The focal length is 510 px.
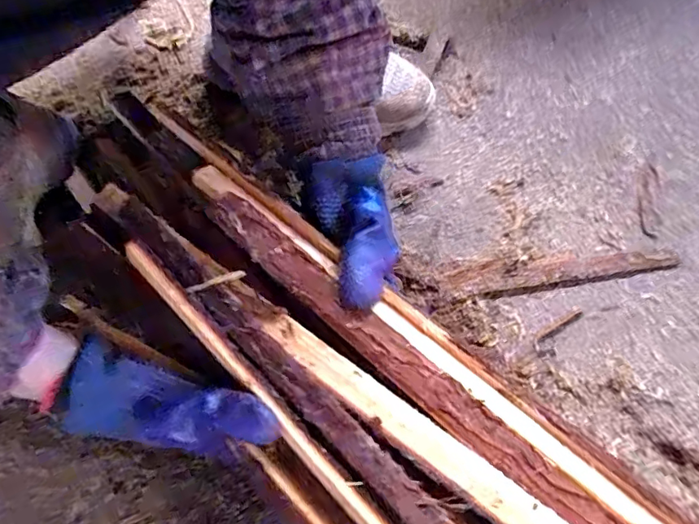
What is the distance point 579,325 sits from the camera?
1.375 ft

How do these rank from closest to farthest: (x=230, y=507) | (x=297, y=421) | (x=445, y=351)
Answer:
1. (x=297, y=421)
2. (x=445, y=351)
3. (x=230, y=507)

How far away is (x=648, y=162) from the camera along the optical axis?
18.89 inches

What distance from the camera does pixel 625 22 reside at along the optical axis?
22.05 inches

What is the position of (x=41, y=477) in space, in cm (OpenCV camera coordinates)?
(-22.9, 16.0, 38.2)

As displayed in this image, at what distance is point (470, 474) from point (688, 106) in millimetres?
448

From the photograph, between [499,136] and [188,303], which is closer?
[188,303]

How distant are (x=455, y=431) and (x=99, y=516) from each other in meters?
0.263

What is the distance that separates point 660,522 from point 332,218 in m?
0.275

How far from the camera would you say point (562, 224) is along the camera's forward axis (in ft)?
1.498

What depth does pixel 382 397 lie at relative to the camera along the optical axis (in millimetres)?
301

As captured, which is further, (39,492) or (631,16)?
(631,16)

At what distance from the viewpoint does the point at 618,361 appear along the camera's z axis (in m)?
0.405

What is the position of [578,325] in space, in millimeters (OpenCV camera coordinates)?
(188, 52, 419)

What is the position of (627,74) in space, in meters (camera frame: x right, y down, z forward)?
(0.286, -0.193, 0.524)

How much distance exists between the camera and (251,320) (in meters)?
0.305

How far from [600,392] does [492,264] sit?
0.428 feet

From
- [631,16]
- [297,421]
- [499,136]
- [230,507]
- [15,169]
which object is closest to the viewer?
[297,421]

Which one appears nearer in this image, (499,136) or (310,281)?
(310,281)

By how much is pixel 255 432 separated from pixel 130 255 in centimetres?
12.9

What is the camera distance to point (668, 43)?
0.539 meters

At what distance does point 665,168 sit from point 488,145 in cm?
16.5

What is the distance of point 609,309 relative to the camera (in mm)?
422
